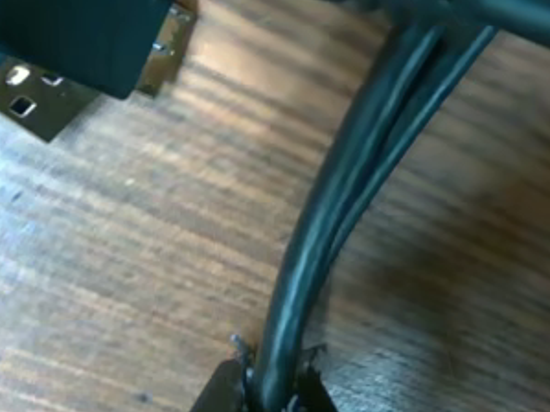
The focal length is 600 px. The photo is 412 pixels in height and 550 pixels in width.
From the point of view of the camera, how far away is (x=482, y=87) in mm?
83

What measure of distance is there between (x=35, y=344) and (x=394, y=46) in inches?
2.85

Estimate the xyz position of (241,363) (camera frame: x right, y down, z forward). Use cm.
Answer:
(-0.5, 2.4, 9.1)

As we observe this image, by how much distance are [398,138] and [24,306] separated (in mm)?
63

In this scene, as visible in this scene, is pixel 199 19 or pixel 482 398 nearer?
pixel 199 19

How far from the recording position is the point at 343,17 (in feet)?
0.254

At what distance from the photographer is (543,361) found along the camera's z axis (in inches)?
4.12

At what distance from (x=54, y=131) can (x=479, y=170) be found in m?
0.061

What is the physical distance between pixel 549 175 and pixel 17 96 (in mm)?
76

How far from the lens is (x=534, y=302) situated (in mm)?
99

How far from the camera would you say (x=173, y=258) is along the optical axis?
0.092 m

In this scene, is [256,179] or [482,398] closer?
[256,179]

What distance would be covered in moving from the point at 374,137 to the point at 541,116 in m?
0.026

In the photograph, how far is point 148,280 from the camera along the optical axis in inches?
3.67

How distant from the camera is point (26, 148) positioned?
8.3 centimetres

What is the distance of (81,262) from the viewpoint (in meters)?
0.091

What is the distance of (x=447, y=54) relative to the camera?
74 mm

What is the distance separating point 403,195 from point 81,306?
53mm

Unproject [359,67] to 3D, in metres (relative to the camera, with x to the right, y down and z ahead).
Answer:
(0.012, -0.019, 0.081)

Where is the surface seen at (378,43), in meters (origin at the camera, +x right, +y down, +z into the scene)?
(0.014, -0.022, 0.079)

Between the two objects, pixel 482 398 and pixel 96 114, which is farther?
pixel 482 398
